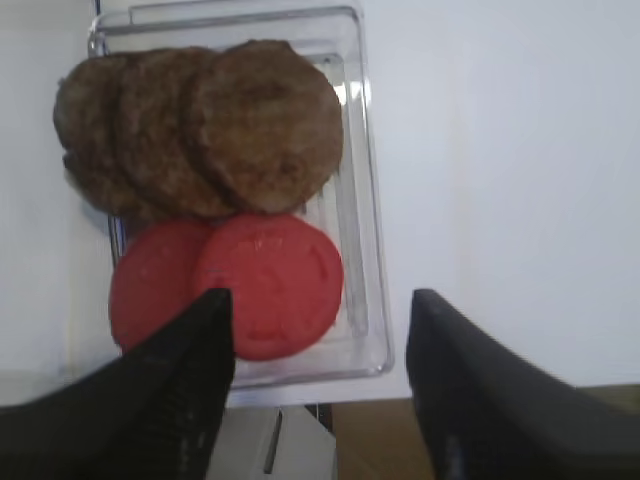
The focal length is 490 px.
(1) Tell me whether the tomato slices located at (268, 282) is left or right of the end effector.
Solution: Left.
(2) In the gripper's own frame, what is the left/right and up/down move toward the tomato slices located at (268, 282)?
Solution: Left 28 millimetres, then down 56 millimetres.
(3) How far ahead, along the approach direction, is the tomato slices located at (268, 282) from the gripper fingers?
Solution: ~126 millimetres.
